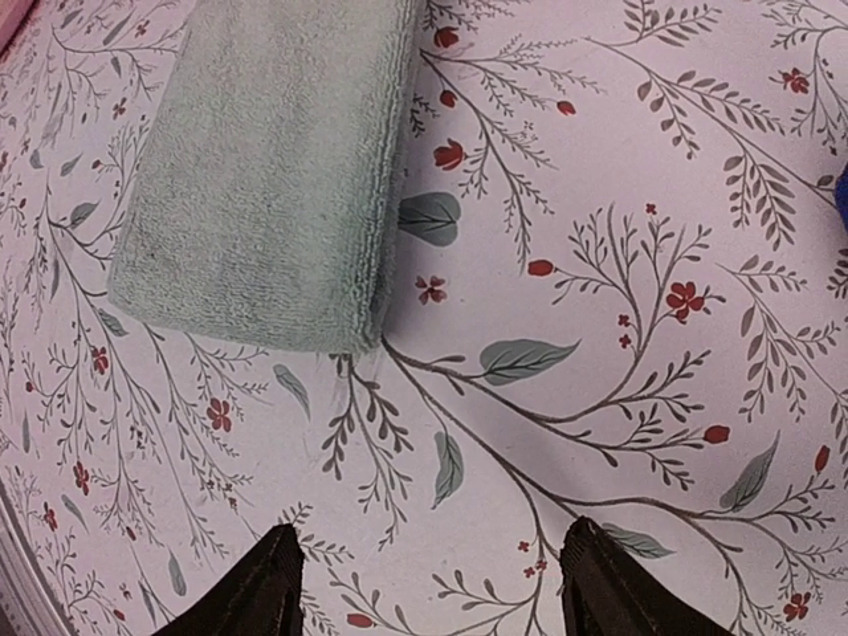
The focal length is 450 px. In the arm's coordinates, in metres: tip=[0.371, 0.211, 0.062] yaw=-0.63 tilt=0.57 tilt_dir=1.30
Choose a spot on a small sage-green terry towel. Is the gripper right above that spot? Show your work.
Small sage-green terry towel: at (257, 241)
Spot straight below the gripper: (466, 481)
Error right in the image: about -0.075 m
Error up in the image: about 0.088 m
Image right, in the arm's axes = (cos(yaw), sin(yaw)) = (cos(-0.63), sin(-0.63)) = (0.808, -0.589)
Image up, in the arm's axes = (-sin(yaw), cos(yaw)) = (0.589, 0.808)
Move = error right * image right + error up * image up = -0.075 * (0.808, -0.589) + 0.088 * (0.589, 0.808) = (-0.009, 0.115) m
Target = tip + move = (0.371, 0.211) + (-0.009, 0.115) = (0.362, 0.326) m
Length of the move = sqrt((-0.009)^2 + 0.115^2) = 0.115 m
Lined up (within 0.02 m)? 0.115 >= 0.02, so no
